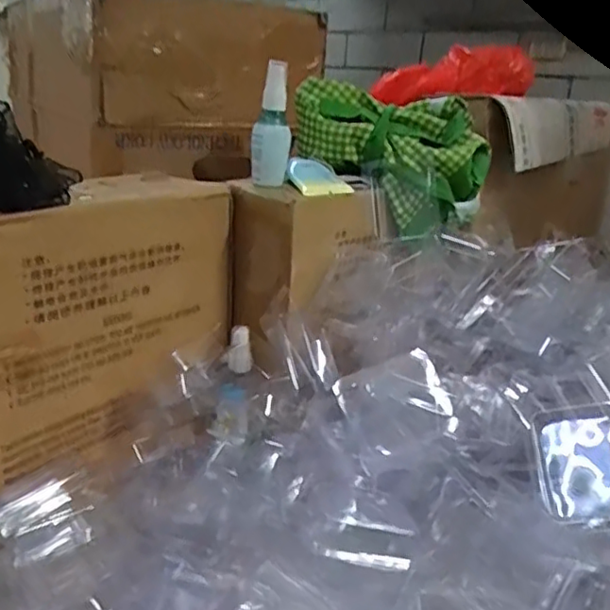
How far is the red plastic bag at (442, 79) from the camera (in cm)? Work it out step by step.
Edges: (372, 85), (534, 71)
True span ≈ 20.8 cm
Apparent span = √((534 − 372)² + (85 − 71)²) = 163 px
Focal length ≈ 630 px
Distance from the camera = focal length × true span ÷ apparent span = 630 × 20.8 ÷ 163 = 80.4 cm
